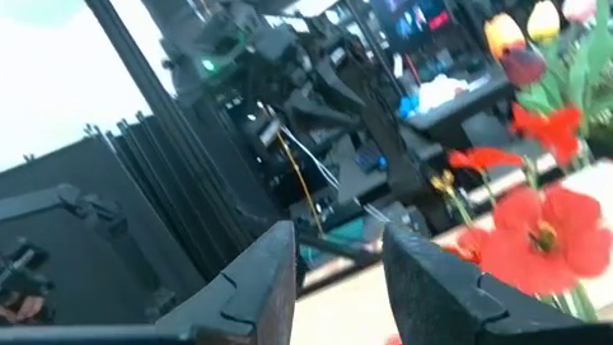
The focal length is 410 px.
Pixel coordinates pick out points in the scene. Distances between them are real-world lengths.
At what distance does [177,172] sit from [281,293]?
2986 mm

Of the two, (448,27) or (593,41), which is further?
(448,27)

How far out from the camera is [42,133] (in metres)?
2.699

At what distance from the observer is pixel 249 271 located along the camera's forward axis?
0.075m

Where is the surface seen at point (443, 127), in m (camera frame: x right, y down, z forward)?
(0.400, -0.130, 1.201)

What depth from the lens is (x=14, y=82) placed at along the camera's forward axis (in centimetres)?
277.1

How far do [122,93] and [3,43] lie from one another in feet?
2.675

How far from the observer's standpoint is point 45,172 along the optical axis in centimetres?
227.9

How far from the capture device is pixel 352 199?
126.5cm

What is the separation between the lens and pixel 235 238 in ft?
2.748

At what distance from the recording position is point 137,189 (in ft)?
8.729

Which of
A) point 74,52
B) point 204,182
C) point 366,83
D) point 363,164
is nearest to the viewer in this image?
point 366,83

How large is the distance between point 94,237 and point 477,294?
0.953 meters

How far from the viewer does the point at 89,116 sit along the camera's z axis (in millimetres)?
2852

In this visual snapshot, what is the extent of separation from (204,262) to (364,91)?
2.435m

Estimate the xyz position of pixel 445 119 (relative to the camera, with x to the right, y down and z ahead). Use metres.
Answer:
(0.404, -0.155, 1.193)

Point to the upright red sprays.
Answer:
[539,236]

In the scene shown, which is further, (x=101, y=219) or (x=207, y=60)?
(x=101, y=219)
